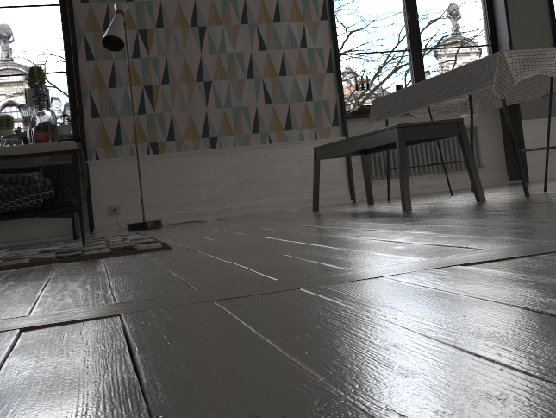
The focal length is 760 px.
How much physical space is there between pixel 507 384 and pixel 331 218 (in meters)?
3.47

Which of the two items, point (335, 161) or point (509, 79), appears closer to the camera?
point (509, 79)

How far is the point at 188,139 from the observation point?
6587 mm

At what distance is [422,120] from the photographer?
24.4ft

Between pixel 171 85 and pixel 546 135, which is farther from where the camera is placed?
pixel 546 135

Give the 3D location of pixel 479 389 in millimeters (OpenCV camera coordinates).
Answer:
(166, 148, 636)

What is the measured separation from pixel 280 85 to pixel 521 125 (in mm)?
2422

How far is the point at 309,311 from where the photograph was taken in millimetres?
1121

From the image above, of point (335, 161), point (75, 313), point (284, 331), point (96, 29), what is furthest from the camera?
point (335, 161)

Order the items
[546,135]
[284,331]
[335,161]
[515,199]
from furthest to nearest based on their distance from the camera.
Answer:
[546,135] > [335,161] > [515,199] > [284,331]

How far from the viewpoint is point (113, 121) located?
6.43 m

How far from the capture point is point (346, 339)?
2.94ft

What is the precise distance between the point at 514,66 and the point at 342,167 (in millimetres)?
3021

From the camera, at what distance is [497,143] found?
7.63 m

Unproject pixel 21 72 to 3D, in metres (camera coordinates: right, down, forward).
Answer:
(-12.06, -6.44, 35.66)

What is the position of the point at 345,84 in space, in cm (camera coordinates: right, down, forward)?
(352, -652, 3956)

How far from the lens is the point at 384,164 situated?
7.29 meters

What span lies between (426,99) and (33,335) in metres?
4.02

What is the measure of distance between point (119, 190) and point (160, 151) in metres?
0.48

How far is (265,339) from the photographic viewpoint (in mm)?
960

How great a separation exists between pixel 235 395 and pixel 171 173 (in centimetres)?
593

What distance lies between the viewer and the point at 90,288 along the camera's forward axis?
1785mm
